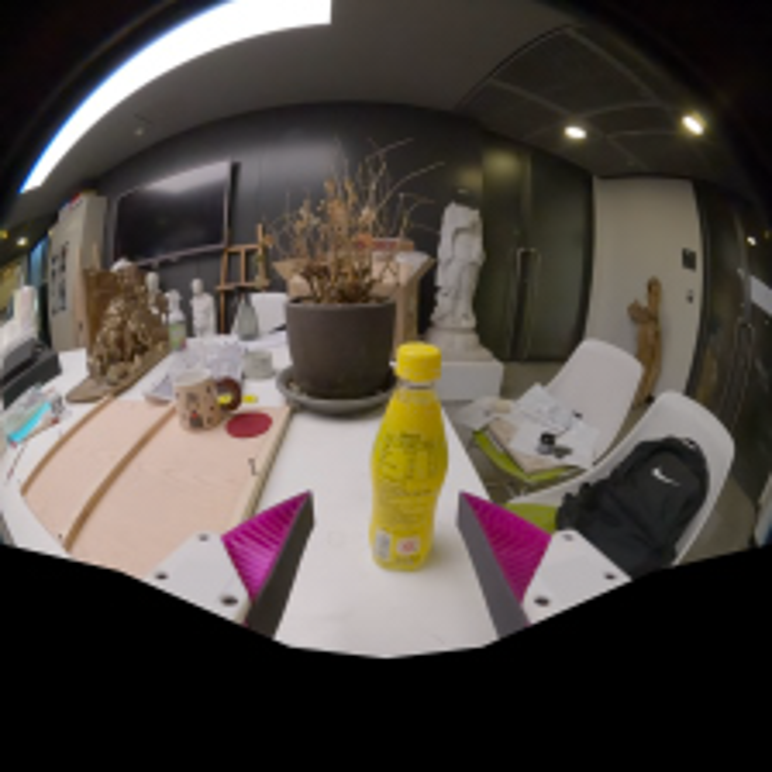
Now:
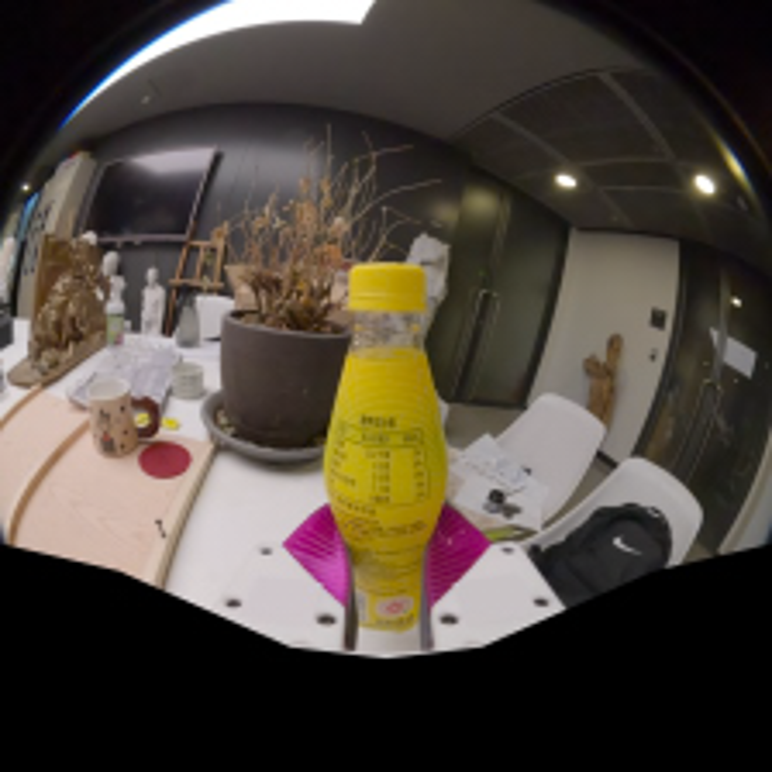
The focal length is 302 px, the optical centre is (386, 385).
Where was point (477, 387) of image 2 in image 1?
[530, 344]
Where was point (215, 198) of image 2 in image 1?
[243, 204]
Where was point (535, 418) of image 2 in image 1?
[580, 364]
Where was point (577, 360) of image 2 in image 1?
[622, 307]
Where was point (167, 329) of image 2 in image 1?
[222, 330]
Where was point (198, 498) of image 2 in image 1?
[282, 446]
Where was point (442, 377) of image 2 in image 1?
[495, 337]
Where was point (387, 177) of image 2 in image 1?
[405, 155]
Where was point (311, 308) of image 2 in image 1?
[357, 285]
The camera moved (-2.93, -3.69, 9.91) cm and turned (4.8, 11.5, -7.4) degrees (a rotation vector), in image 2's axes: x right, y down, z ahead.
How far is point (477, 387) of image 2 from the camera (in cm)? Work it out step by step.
In image 1: (530, 344)
Lens distortion: too large to triangulate
Depth by eye: about 349.2 cm
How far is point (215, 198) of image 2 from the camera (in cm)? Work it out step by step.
In image 1: (243, 204)
Lens distortion: too large to triangulate
Depth by eye: about 184.6 cm
